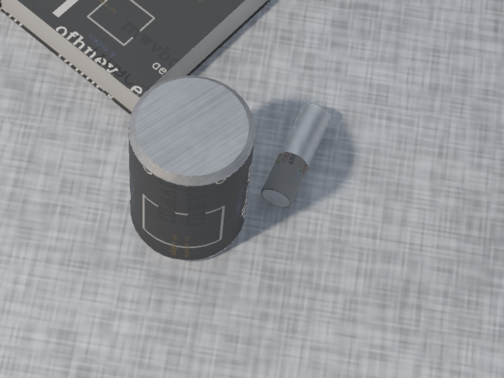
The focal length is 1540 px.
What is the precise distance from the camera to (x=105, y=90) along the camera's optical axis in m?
1.027

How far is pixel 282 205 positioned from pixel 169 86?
0.131 m

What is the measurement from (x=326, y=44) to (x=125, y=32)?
5.57 inches

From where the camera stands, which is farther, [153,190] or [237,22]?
[237,22]

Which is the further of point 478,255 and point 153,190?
point 478,255

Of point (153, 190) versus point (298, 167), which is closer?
point (153, 190)

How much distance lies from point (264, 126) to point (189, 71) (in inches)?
2.55

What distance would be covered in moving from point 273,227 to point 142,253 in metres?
0.086

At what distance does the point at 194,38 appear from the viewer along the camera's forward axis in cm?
101.3

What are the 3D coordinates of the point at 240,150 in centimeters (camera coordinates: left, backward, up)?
(0.7, -88.7, 2.2)

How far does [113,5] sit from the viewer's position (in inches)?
40.21

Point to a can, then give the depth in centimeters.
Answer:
[190,166], 88.0 centimeters

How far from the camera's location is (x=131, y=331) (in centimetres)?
94.9

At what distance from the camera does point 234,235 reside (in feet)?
3.180

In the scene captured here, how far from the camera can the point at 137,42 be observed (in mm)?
1009

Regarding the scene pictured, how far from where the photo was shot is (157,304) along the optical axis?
0.959 m

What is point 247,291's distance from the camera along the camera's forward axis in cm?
96.6

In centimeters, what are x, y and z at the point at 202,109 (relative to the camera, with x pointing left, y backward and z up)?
(2.9, -89.8, 4.6)
